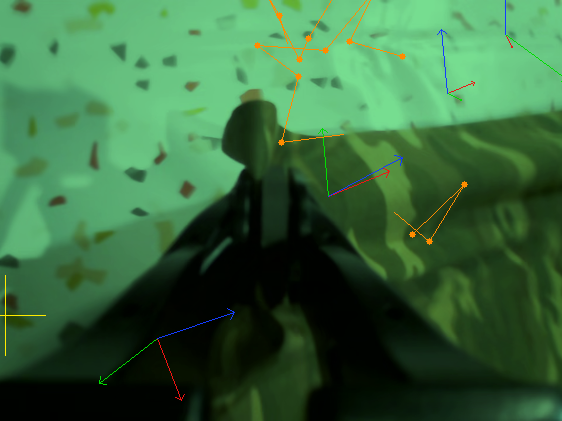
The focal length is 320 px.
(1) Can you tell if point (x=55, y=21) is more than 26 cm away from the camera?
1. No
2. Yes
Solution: 1. No
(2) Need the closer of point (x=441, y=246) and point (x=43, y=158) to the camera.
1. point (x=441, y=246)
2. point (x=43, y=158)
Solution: 2. point (x=43, y=158)
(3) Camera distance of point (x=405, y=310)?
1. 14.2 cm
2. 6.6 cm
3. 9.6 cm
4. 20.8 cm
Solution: 2. 6.6 cm
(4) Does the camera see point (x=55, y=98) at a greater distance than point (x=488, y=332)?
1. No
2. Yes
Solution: 1. No
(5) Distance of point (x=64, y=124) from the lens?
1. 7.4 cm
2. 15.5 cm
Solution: 2. 15.5 cm
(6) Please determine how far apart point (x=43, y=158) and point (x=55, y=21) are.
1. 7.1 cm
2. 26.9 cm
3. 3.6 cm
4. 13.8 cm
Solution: 1. 7.1 cm
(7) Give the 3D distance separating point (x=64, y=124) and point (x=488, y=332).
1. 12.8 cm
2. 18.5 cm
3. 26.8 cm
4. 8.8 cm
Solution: 3. 26.8 cm
